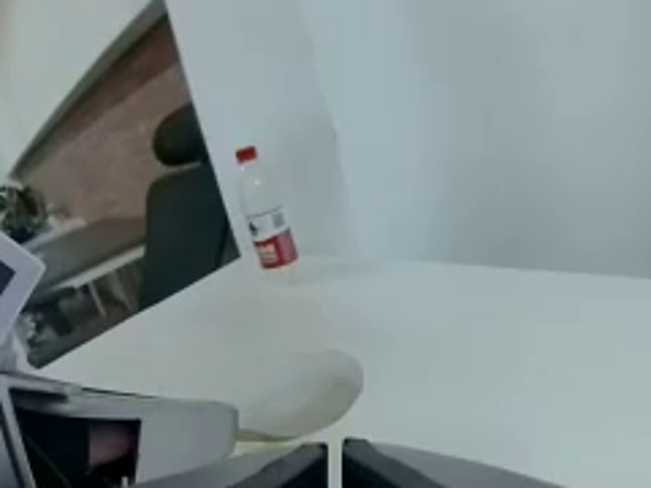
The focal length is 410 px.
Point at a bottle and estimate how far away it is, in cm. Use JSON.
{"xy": [275, 242], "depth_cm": 60.4}
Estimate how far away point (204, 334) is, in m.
0.55
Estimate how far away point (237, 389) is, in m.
0.41
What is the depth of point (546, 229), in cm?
62.2
